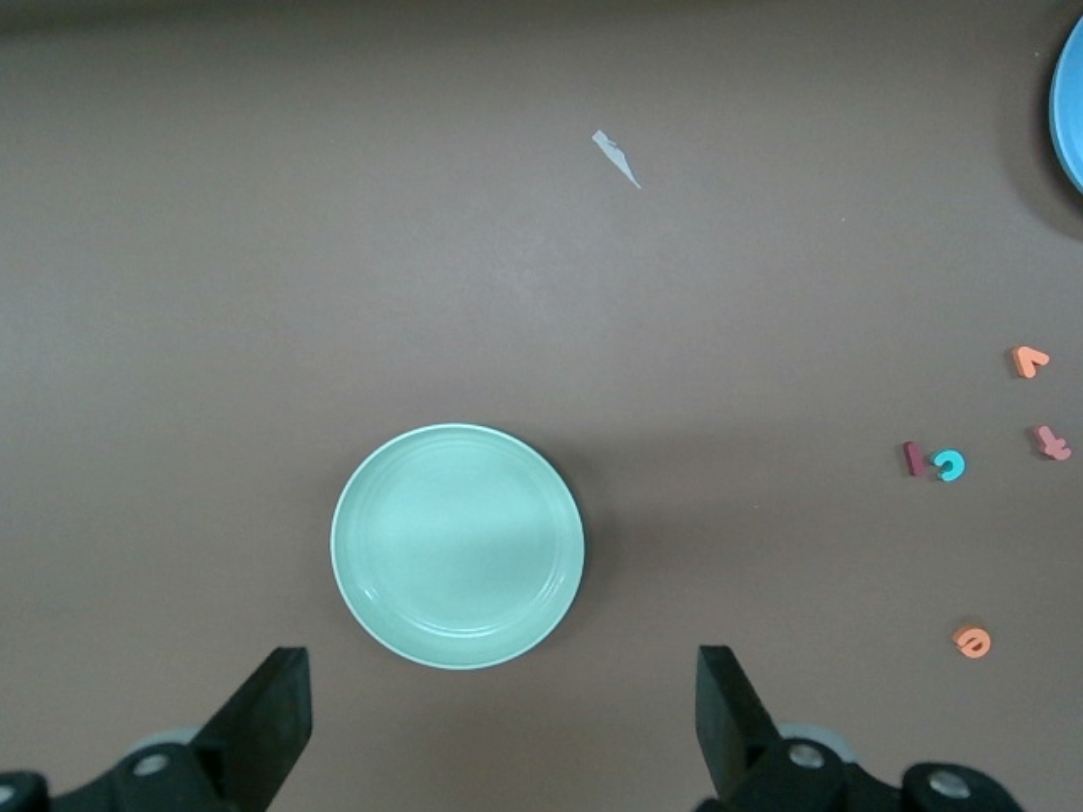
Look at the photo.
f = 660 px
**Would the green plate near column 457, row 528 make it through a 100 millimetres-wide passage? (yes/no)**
no

